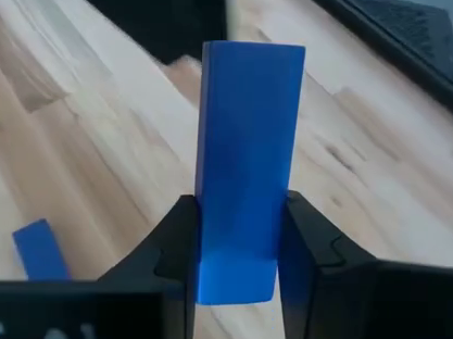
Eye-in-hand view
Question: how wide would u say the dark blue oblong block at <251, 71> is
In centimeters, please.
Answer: Close to 2.4cm.

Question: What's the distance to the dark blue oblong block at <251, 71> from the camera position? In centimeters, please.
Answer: Looks like 8.7cm.

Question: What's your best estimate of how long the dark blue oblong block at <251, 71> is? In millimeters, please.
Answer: About 70mm.

